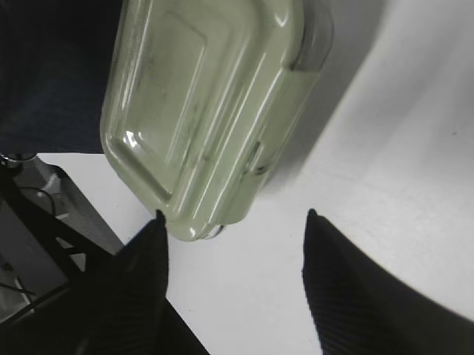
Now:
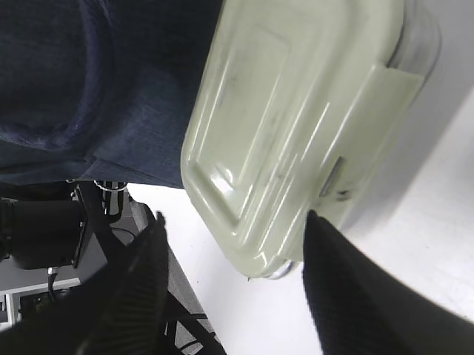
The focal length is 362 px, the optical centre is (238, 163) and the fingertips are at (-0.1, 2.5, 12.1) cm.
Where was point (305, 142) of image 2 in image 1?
[226, 131]
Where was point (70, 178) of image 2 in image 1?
out of view
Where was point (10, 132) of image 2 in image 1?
out of view
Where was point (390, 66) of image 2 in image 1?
[294, 69]
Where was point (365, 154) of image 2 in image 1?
[276, 136]
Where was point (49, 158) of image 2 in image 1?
out of view
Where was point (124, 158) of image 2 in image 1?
[32, 131]
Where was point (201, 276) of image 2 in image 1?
[128, 230]
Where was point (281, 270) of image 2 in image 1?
[213, 231]
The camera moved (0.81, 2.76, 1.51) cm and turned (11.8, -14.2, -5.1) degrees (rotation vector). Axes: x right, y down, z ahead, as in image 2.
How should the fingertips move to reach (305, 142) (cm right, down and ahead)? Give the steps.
In image 1: (226, 131)
Lens distortion: small
Corrected for the turn = (226, 131) rotated by (-11.8, 14.2, 5.1) degrees = (317, 209)
Parallax in y = 209 - 142 = 67 px
Pixels from centre = 209 - 163 = 46 px
Depth = (focal length × move down - pixels from centre × move ahead) / parallax = (362 × 2.76 - 46 × 1.51) / 67 = (999.12 - 69.46) / 67 = 929.66 / 67 = 13.9 cm
Right of the camera = (x - centre x) × depth / focal length = (305 - 238) × 13.9 / 362 = 2.6 cm
Down from the camera = (y - centre y) × depth / focal length = (142 - 163) × 13.9 / 362 = -0.8 cm
From the fingertips = (right, down, depth) - fingertips = (2.6, -0.8, 13.9) - (-0.1, 2.5, 12.1) = (2.7, -3.3, 1.8) cm
Would the fingertips close on that exact spot? no
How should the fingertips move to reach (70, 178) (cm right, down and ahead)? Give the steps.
In image 1: out of view, so can't triangulate
Depth ≈ 29.1 cm
Right of the camera = (x - centre x) × depth / focal length = (70 - 238) × 29.1 / 362 = -13.5 cm
Down from the camera = (y - centre y) × depth / focal length = (178 - 163) × 29.1 / 362 = 1.2 cm
From the fingertips = (right, down, depth) - fingertips = (-13.5, 1.2, 29.1) - (-0.1, 2.5, 12.1) = (-13.4, -1.3, 17.0) cm
Would the fingertips close on that exact spot? no
